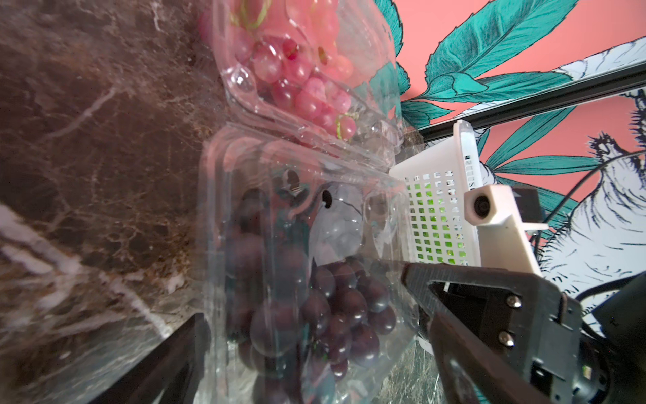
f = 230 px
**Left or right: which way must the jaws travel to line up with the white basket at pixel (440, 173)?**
Right.

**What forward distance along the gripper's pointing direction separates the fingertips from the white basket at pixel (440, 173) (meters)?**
0.194 m.

